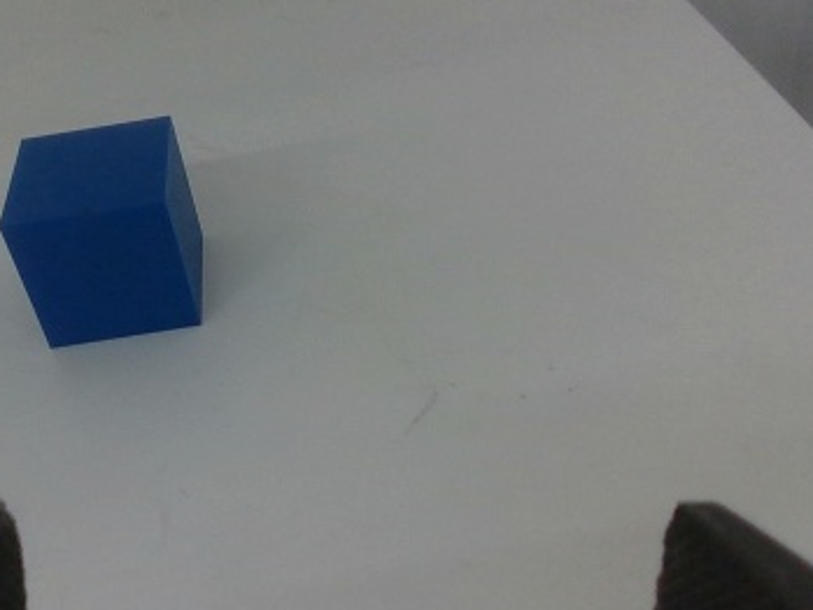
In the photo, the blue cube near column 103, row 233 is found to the left of the gripper.
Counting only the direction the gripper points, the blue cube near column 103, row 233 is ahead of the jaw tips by 20.1 cm.
